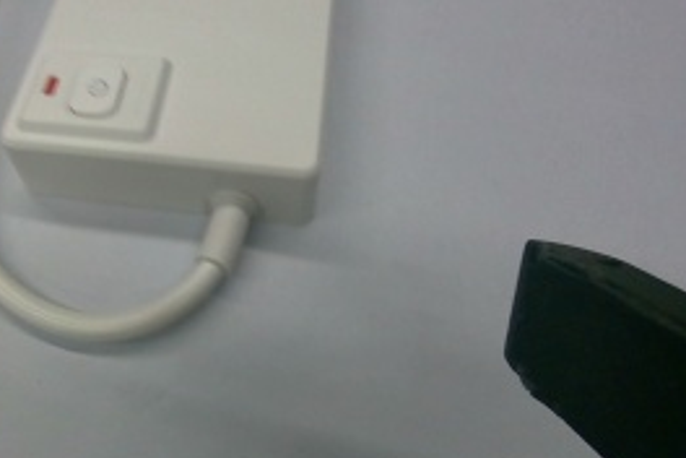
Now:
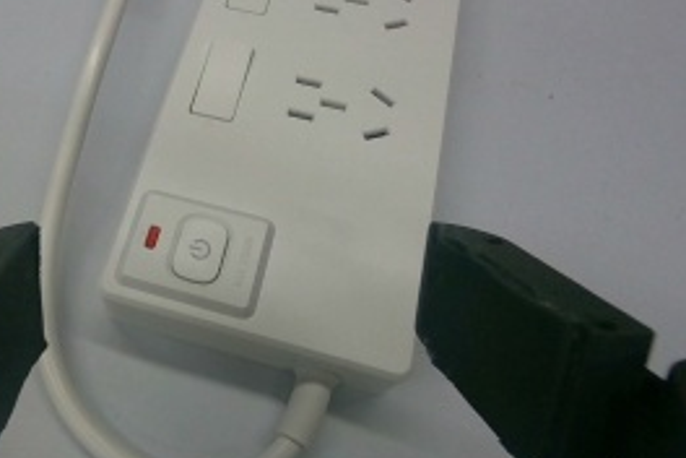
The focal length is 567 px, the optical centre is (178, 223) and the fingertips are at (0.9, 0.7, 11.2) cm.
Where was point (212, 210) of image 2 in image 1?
[109, 57]
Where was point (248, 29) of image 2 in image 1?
out of view
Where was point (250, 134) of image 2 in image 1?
out of view
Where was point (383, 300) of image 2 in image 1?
[286, 108]
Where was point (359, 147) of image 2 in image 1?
out of view
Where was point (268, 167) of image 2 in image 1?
[164, 18]
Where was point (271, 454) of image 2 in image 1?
[190, 280]
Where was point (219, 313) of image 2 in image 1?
[120, 141]
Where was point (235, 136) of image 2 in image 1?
out of view
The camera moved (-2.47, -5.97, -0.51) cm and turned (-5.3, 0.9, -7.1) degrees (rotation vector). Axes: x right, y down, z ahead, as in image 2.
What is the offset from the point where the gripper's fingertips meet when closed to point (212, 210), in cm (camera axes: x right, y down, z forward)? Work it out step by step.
Match in image 1: (109, 57)
Lens distortion: small
With the camera's turn undone = (109, 57) rotated by (5.3, -0.9, 7.1) degrees = (123, -10)
Shift in y = -10 - 210 = -220 px
Pixels from centre = -10 - 223 = -233 px
Depth = (focal length * move down - pixels from centre * move ahead) / shift = (567 * (-5.97) - (-233) * (-0.51)) / (-220) = (-3384.99 - 118.83) / (-220) = -3503.82 / (-220) = 15.9 cm
Right of the camera = (x - centre x) * depth / focal length = (212 - 178) * 15.9 / 567 = 1.0 cm
Down from the camera = (y - centre y) * depth / focal length = (210 - 223) * 15.9 / 567 = -0.4 cm
Offset = (right, down, depth) - fingertips = (1.0, -0.4, 15.9) - (0.9, 0.7, 11.2) = (0.1, -1.1, 4.7) cm
Would the fingertips close on that exact spot? no
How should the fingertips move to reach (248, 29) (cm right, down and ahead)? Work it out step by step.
Match in image 1: out of view, so can't triangulate
Depth ~ 18.8 cm
Right of the camera = (x - centre x) * depth / focal length = (248 - 178) * 18.8 / 567 = 2.3 cm
Down from the camera = (y - centre y) * depth / focal length = (29 - 223) * 18.8 / 567 = -6.4 cm
Offset = (right, down, depth) - fingertips = (2.3, -6.4, 18.8) - (0.9, 0.7, 11.2) = (1.4, -7.1, 7.6) cm
Would the fingertips close on that exact spot? no
